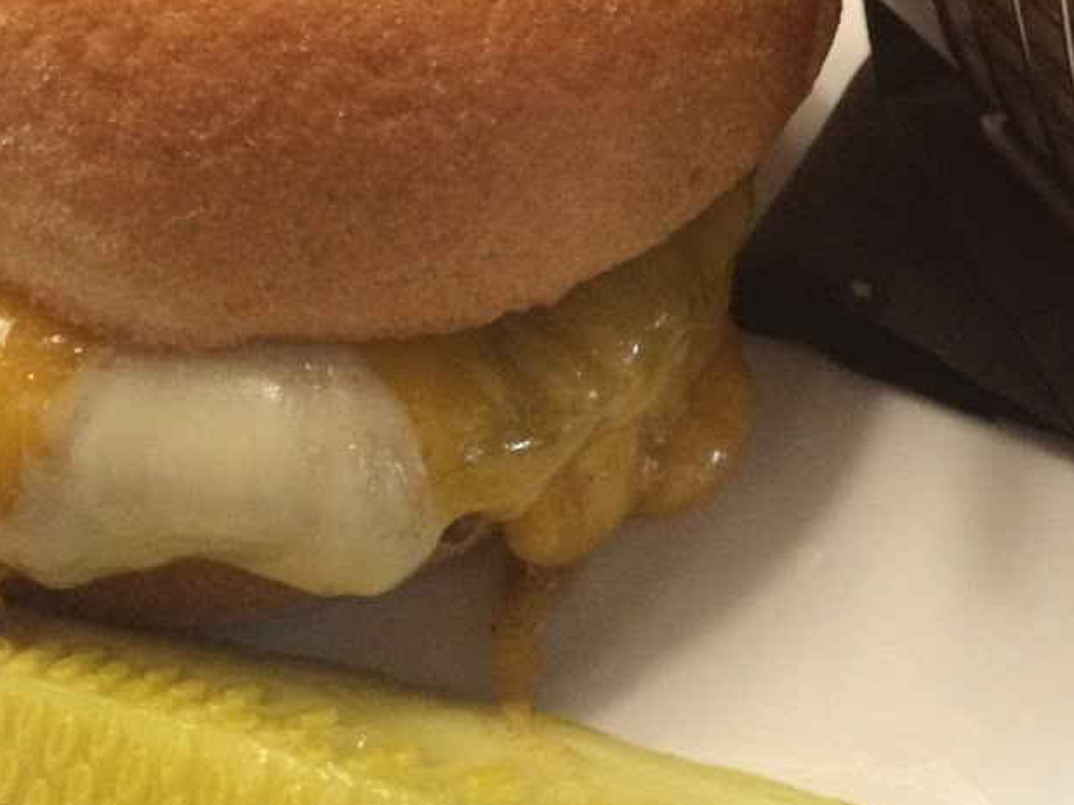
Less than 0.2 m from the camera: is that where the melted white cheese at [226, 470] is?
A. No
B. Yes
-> A.
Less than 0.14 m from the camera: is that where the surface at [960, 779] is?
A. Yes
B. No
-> B.
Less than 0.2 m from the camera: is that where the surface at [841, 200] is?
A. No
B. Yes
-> A.
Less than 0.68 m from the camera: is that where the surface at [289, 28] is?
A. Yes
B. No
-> A.
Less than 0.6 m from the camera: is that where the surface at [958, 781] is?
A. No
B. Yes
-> B.
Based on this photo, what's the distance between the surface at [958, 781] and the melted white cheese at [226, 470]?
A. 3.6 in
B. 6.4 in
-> A.
